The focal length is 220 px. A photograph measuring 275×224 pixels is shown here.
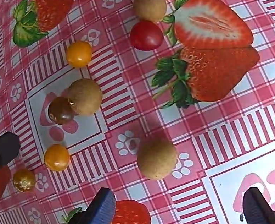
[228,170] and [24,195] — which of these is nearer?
[228,170]

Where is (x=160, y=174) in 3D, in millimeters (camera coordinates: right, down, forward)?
(14, 39, 133)

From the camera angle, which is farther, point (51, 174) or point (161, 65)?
point (51, 174)

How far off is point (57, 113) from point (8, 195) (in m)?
0.13

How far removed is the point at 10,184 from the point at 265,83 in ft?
0.85

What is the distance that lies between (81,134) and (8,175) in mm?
111

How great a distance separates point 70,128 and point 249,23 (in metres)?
0.17

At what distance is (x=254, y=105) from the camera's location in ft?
0.45

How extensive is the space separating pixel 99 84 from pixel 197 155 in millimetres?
94

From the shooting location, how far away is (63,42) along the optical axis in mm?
190

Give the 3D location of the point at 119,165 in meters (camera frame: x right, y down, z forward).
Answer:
(-0.014, 0.040, 0.163)

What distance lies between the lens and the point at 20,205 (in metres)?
0.20

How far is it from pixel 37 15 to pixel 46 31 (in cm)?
3.1

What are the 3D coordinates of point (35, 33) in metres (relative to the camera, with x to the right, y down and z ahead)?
(-0.110, -0.083, 0.203)

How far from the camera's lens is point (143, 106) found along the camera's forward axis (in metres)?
0.16

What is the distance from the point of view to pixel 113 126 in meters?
0.17

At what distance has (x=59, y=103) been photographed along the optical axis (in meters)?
0.17

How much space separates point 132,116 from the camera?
0.532 feet

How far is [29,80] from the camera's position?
198 mm

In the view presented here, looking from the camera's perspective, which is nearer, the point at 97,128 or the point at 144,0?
the point at 144,0

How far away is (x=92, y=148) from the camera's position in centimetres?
17.1
